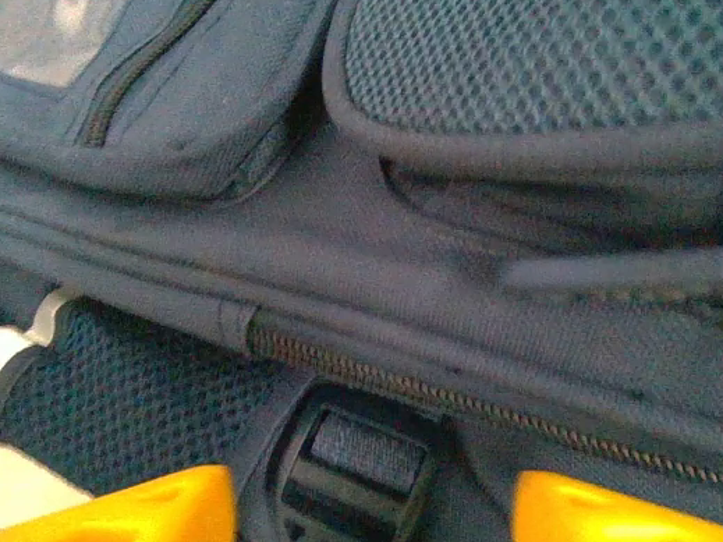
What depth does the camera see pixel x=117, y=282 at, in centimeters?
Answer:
It's roughly 11.8 cm from the lens.
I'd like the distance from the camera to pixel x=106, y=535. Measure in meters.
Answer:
I'd say 0.071 m.
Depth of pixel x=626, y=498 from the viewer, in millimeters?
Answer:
78 mm from the camera.
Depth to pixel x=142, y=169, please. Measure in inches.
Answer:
4.4 in from the camera.
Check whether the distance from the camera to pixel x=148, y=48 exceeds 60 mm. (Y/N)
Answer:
Y
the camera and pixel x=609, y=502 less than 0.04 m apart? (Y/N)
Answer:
N
